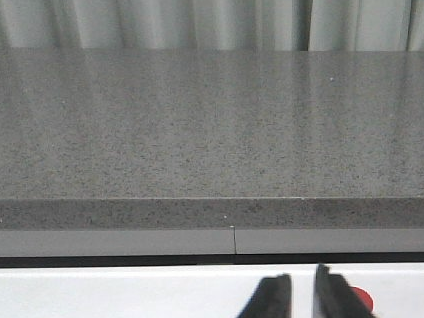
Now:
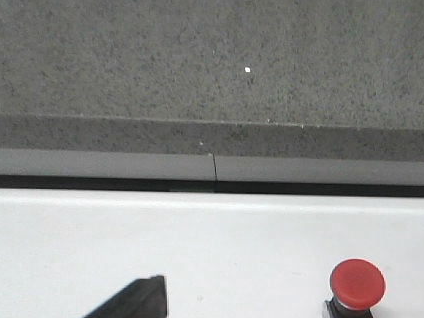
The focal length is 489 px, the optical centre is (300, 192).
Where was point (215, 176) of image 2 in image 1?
[234, 249]
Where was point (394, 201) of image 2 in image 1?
[382, 264]
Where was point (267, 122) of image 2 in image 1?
[276, 196]
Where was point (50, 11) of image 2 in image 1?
[108, 134]
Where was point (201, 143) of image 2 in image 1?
[225, 216]
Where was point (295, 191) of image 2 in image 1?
[300, 260]
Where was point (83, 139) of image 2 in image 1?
[134, 217]
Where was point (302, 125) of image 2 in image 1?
[303, 198]
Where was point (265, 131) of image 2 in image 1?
[274, 204]
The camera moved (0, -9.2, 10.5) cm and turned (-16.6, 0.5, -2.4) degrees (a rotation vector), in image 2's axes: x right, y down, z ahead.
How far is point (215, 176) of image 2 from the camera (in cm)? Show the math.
Same point in image 1: (234, 249)
Lens distortion: small
Corrected for the turn = (234, 249) rotated by (16.6, -0.5, 2.4) degrees = (230, 103)
Parallax in y = 103 - 176 = -73 px
Pixels from centre = 103 - 192 = -89 px
Depth = (focal length * move down - pixels from centre * move ahead) / parallax = (489 * (-9.2) - (-89) * 10.5) / (-73) = (-4498.8 - (-934.5)) / (-73) = -3564.3 / (-73) = 48.8 cm
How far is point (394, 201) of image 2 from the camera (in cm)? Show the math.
Same point in image 1: (382, 264)
Lens distortion: small
Corrected for the turn = (382, 264) rotated by (16.6, -0.5, 2.4) degrees = (377, 125)
Parallax in y = 125 - 201 = -76 px
Pixels from centre = 125 - 192 = -67 px
Depth = (focal length * move down - pixels from centre * move ahead) / parallax = (489 * (-9.2) - (-67) * 10.5) / (-76) = (-4498.8 - (-703.5)) / (-76) = -3795.3 / (-76) = 49.9 cm
